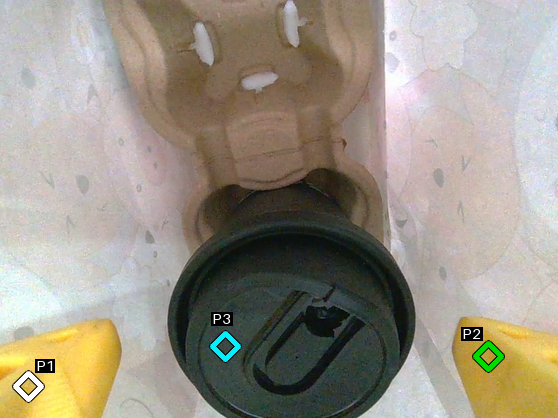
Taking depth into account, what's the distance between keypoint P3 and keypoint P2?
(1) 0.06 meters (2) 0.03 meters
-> (1)
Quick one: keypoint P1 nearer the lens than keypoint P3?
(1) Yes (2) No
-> (1)
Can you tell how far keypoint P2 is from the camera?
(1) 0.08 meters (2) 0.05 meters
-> (1)
